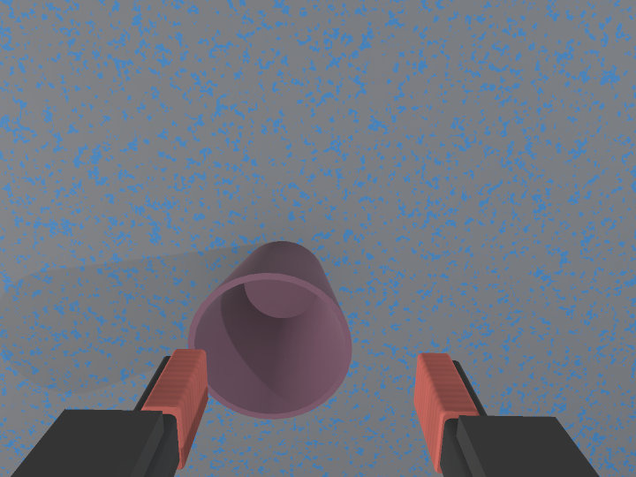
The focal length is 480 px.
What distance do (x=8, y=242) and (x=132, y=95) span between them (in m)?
0.120

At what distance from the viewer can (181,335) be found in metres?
0.310

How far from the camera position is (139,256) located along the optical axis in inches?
11.58

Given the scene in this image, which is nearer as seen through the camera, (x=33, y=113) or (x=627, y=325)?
(x=33, y=113)

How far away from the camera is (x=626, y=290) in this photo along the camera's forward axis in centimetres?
30.1

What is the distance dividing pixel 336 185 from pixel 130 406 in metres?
0.203

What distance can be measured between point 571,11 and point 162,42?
8.57 inches

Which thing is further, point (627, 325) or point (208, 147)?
point (627, 325)

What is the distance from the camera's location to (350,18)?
256mm

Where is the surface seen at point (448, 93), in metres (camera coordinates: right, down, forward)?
(0.072, -0.080, 0.267)

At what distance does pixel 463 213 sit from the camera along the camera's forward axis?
0.940 ft

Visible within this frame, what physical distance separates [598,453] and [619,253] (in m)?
0.148

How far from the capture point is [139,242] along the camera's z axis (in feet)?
0.956

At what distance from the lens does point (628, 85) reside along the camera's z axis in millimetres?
266

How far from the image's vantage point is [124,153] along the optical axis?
0.276 metres

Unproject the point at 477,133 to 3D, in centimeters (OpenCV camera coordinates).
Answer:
(9.0, -5.9, 27.3)

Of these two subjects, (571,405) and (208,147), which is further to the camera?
(571,405)

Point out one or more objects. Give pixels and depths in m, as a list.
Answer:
- cup [273, 335]: 0.285 m
